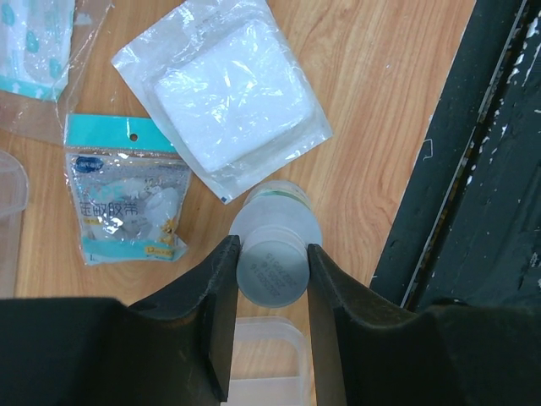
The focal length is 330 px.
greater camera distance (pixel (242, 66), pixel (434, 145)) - Pixel (434, 145)
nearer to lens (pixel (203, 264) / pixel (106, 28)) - Pixel (203, 264)
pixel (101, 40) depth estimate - 199 millimeters
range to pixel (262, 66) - 191 millimeters
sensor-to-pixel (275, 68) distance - 192 millimeters
